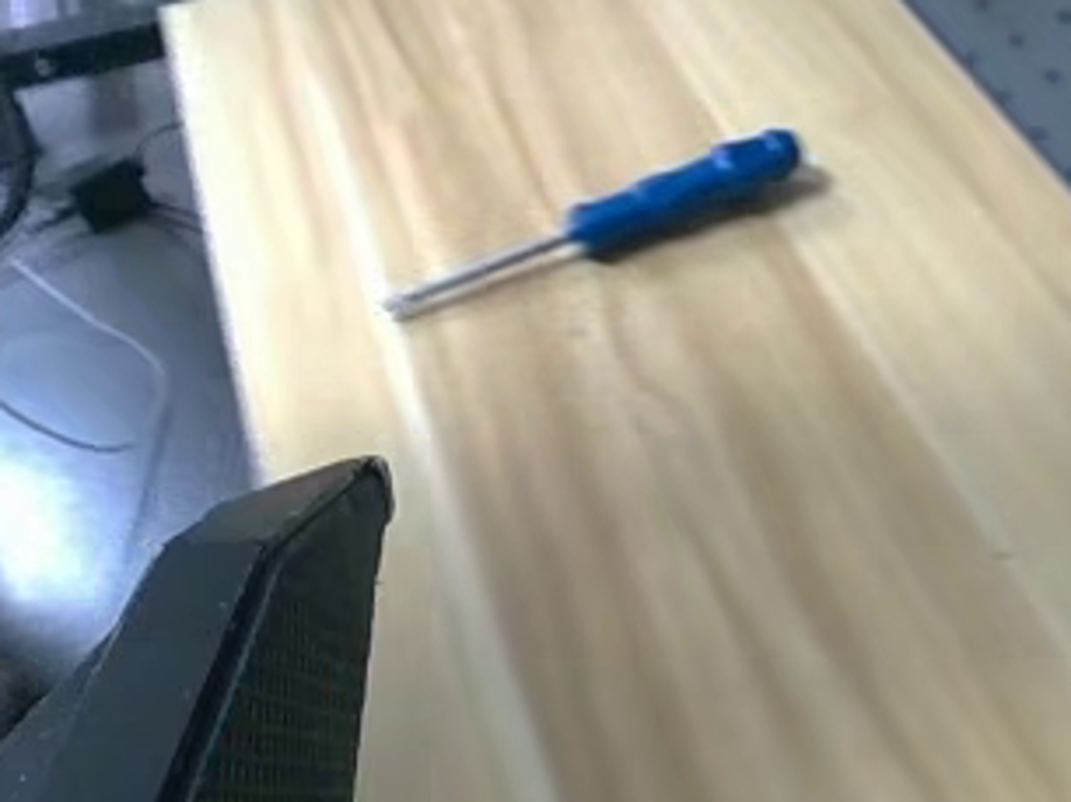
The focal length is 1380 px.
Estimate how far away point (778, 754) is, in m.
0.345
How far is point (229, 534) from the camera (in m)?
0.084
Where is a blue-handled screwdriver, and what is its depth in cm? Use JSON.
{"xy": [610, 222], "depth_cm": 47.0}
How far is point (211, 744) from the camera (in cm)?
6.7
